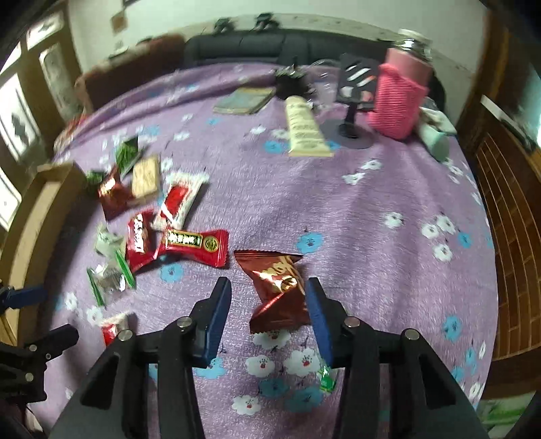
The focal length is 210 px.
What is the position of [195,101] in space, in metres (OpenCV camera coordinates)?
(-0.152, -0.264, 0.356)

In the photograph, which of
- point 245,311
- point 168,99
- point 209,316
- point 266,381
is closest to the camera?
point 209,316

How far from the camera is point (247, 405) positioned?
0.106 meters

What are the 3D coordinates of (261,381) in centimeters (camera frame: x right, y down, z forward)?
(-0.5, 10.8, 11.7)

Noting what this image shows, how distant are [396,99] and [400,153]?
82 millimetres

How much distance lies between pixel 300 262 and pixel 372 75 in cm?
25.6

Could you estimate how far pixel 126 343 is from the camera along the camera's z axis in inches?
2.23

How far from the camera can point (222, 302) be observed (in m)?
0.092

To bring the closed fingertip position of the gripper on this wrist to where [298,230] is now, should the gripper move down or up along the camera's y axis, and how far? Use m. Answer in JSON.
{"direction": "up", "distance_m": 0.034}

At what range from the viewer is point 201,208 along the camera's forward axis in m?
0.200

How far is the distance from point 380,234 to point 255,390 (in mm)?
165

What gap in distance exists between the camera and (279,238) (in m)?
0.178

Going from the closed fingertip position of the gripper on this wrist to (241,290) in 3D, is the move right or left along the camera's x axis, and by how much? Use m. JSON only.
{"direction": "left", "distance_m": 0.022}

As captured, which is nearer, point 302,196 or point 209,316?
point 209,316

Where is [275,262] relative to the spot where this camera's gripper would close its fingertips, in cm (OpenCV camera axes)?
(0.3, -1.3, 1.0)

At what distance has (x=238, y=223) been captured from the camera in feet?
0.612

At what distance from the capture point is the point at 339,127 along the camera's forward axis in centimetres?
27.4

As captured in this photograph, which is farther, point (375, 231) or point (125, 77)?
point (125, 77)

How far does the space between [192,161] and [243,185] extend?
0.082 meters

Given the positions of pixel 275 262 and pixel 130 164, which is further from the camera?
pixel 130 164

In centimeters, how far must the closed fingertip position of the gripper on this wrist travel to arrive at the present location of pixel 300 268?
4.0

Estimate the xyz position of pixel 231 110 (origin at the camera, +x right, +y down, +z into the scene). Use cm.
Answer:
(-6.3, -19.8, 30.8)

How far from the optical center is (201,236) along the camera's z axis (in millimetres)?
166

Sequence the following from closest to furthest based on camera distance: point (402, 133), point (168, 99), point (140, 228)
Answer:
point (140, 228) → point (402, 133) → point (168, 99)

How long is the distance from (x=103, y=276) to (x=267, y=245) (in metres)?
0.159

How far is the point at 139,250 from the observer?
0.162m
